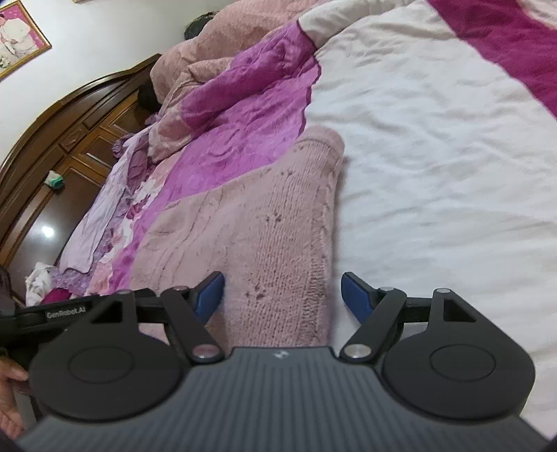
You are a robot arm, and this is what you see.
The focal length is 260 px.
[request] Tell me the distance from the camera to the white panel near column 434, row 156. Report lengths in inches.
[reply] roughly 7.1in
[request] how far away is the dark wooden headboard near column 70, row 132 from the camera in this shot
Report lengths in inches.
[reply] roughly 39.3in
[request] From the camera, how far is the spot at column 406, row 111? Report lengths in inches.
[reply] roughly 9.2in
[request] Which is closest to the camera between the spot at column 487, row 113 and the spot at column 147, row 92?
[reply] the spot at column 487, row 113
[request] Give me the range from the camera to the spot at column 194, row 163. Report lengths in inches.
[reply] roughly 21.4in
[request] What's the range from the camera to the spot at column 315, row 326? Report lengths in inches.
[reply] roughly 4.5in
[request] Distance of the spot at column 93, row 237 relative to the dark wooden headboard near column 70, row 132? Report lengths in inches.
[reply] roughly 35.3in
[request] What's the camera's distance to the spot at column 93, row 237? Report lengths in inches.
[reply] roughly 23.2in
